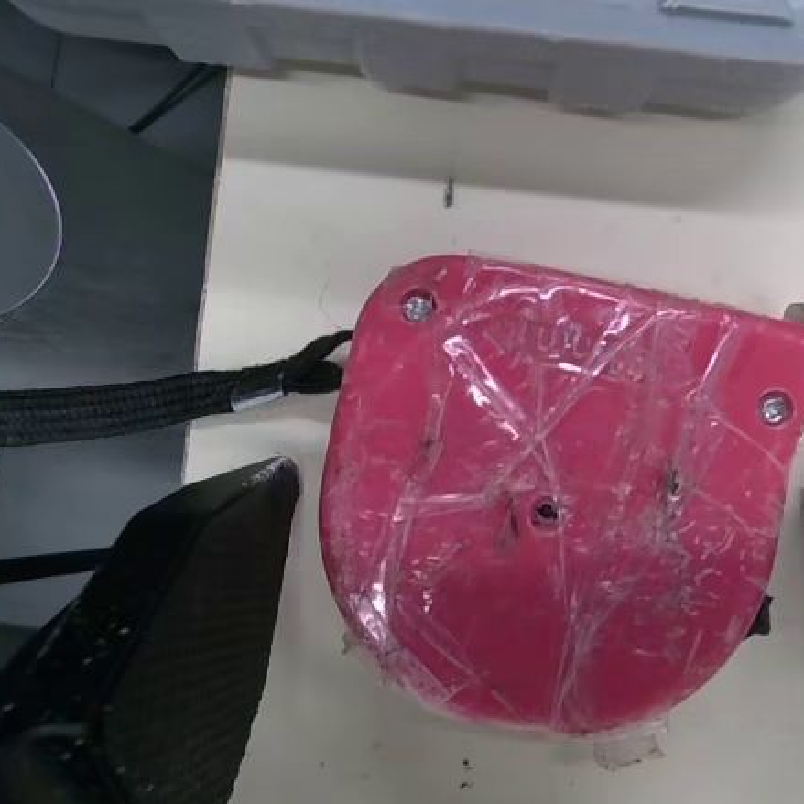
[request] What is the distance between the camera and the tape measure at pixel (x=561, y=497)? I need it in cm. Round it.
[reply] 9
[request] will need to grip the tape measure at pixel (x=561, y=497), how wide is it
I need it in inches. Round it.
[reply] 2
